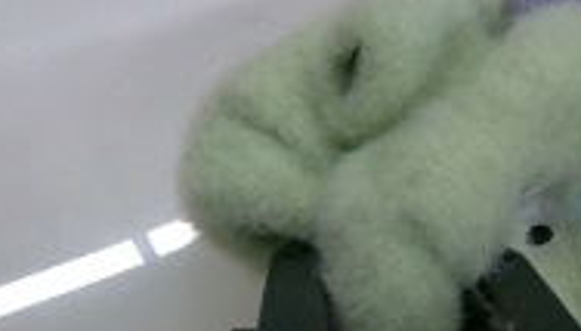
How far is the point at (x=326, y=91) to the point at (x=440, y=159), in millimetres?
approximately 19mm
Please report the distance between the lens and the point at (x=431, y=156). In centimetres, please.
approximately 8.2cm
